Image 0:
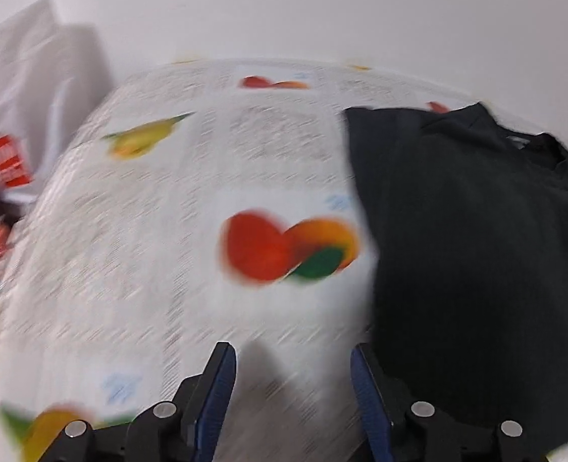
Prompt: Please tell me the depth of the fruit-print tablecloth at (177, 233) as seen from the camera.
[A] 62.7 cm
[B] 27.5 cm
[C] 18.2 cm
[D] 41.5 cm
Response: C

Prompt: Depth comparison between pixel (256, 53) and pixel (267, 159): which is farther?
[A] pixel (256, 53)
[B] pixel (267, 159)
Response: A

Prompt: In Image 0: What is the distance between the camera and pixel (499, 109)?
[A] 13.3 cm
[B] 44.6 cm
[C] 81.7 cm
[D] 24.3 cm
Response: B

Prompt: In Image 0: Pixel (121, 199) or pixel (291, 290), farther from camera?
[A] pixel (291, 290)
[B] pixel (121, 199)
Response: B

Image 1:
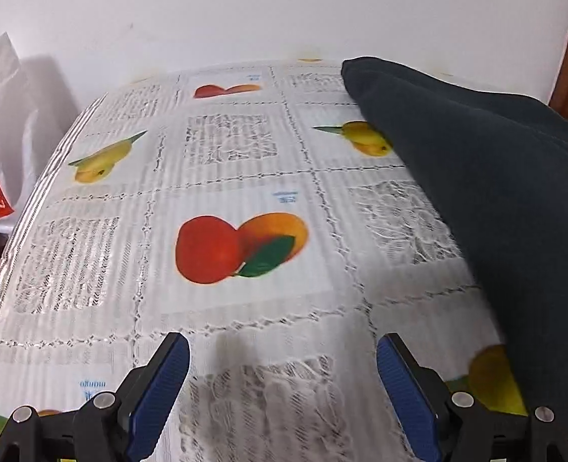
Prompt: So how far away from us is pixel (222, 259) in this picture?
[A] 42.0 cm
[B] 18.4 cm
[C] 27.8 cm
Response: B

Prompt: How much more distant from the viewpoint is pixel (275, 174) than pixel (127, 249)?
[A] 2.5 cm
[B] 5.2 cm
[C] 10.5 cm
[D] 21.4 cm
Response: B

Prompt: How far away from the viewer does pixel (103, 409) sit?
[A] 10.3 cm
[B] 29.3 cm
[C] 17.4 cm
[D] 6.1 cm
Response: D

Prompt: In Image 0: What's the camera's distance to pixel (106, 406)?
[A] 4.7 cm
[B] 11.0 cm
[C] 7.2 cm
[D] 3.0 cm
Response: B

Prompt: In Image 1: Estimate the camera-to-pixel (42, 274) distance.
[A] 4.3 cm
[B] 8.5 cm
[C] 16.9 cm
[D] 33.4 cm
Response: C

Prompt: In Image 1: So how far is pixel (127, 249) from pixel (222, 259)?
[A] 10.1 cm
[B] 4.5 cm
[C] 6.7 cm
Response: C

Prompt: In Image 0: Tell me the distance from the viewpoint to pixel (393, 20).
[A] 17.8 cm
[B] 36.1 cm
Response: B

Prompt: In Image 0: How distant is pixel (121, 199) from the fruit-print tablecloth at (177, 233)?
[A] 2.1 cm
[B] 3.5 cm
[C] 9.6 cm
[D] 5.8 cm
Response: D

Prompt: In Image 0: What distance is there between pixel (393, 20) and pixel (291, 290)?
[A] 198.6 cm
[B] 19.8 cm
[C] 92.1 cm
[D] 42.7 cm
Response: D

